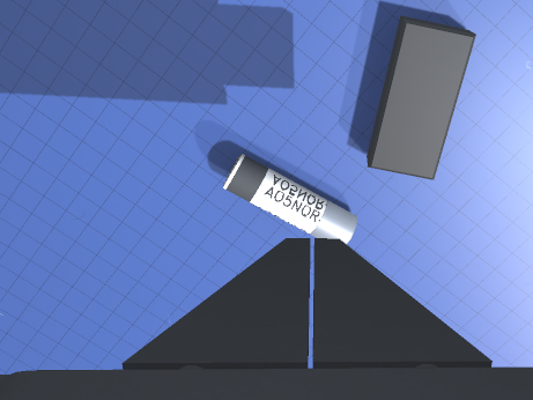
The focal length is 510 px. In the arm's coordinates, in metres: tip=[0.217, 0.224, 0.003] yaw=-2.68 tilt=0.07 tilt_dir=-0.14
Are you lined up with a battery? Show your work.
Battery: pixel (289, 200)
Where the gripper would land: (322, 157)
Offset right in the image ≈ -0.011 m
Offset up in the image ≈ -0.011 m
Image right, in the arm's axes = (cos(yaw), sin(yaw)) = (cos(-2.68), sin(-2.68)) = (-0.895, -0.445)
Image up, in the arm's axes = (-sin(yaw), cos(yaw)) = (0.445, -0.895)
Move = offset right × image right + offset up × image up = -0.011 × (-0.895, -0.445) + (-0.011) × (0.445, -0.895) = (0.005, 0.015) m
Target = tip + move = (0.217, 0.224) + (0.005, 0.015) = (0.222, 0.239) m
Length of the move = √(0.005² + 0.015²) = 0.016 m
Lined up (within 0.02 m)? 0.016 < 0.02, so yes
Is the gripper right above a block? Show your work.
Block: pixel (419, 97)
Where the gripper would land: (322, 157)
Offset right in the image ≈ 0.032 m
Offset up in the image ≈ 0.029 m
Image right, in the arm's axes = (cos(yaw), sin(yaw)) = (cos(-2.68), sin(-2.68)) = (-0.895, -0.445)
Image up, in the arm's axes = (-sin(yaw), cos(yaw)) = (0.445, -0.895)
Move = offset right × image right + offset up × image up = 0.032 × (-0.895, -0.445) + 0.029 × (0.445, -0.895) = (-0.016, -0.040) m
Target = tip + move = (0.217, 0.224) + (-0.016, -0.040) = (0.201, 0.184) m
Length of the move = √((-0.016)² + (-0.040)²) = 0.043 m
Lined up (within 0.02 m)? 0.043 ≥ 0.02, so no
